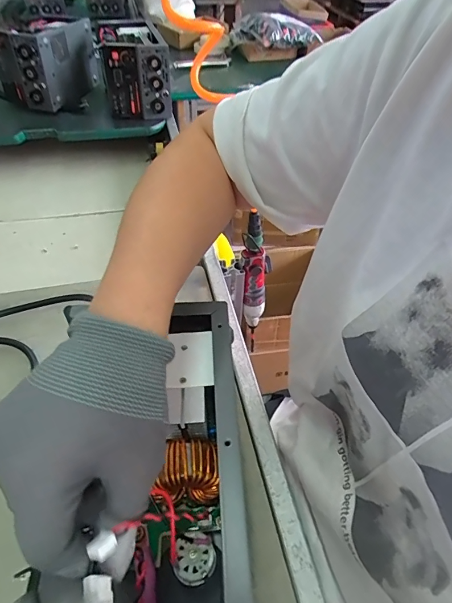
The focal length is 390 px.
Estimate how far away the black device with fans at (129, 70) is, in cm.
107.3
